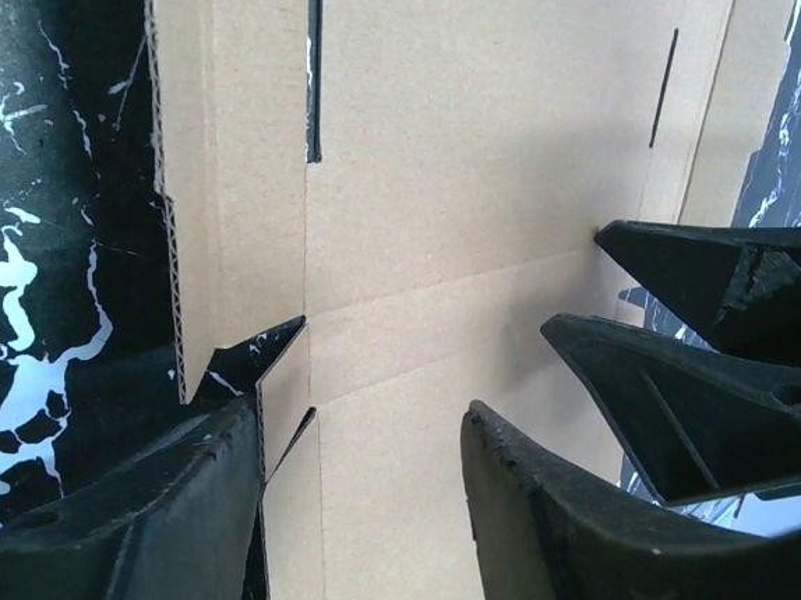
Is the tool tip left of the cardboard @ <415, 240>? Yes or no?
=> yes
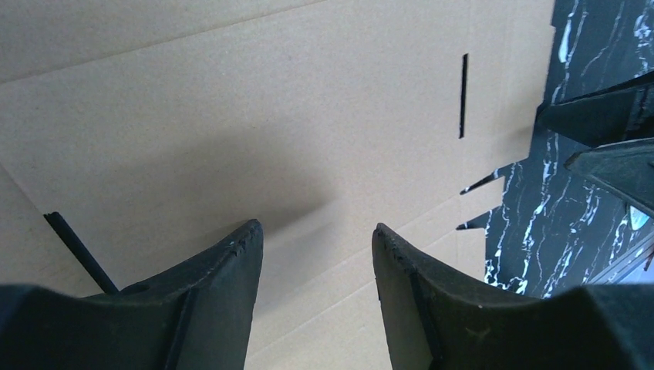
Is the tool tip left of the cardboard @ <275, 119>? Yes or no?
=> no
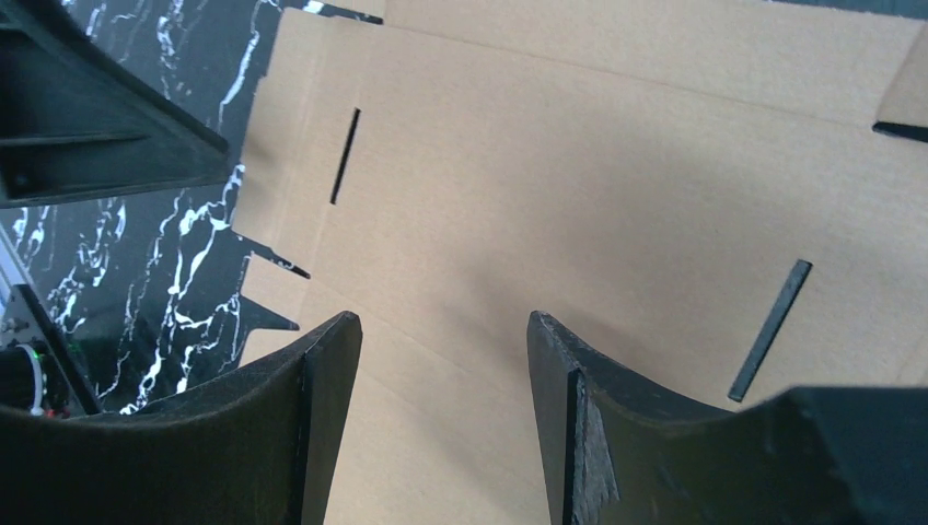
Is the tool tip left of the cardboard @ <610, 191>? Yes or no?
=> yes
